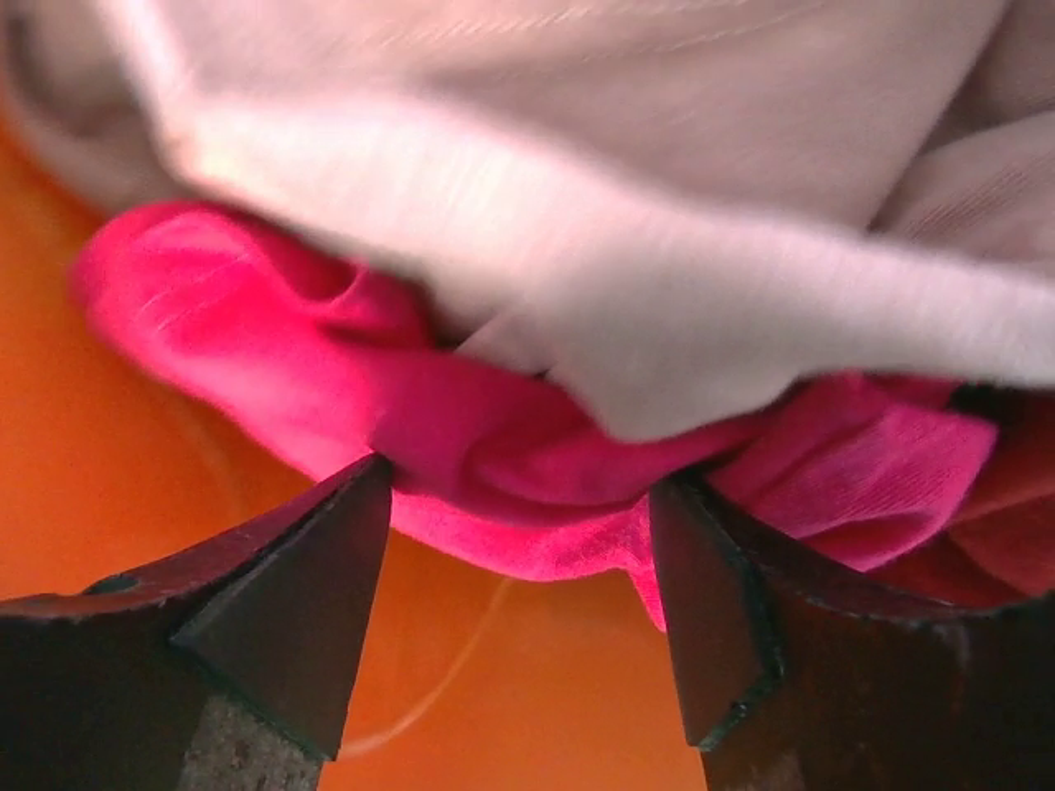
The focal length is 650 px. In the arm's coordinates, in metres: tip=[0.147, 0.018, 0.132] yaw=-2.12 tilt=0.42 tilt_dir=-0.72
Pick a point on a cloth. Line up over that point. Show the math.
Cloth: at (309, 345)
Spot straight below the gripper: (517, 472)
Gap right in the picture ≈ -0.041 m
Gap up in the picture ≈ 0.034 m
Picture right, in the arm's axes = (cos(yaw), sin(yaw)) = (cos(-2.12), sin(-2.12)) = (-0.522, -0.853)
Picture up, in the arm's axes = (-sin(yaw), cos(yaw)) = (0.853, -0.522)
Move = gap right × picture right + gap up × picture up = -0.041 × (-0.522, -0.853) + 0.034 × (0.853, -0.522) = (0.050, 0.017) m
New position = tip + move = (0.147, 0.018) + (0.050, 0.017) = (0.197, 0.035) m
Length of the move = √(0.050² + 0.017²) = 0.053 m
Already lined up (within 0.02 m)? 0.053 ≥ 0.02, so no
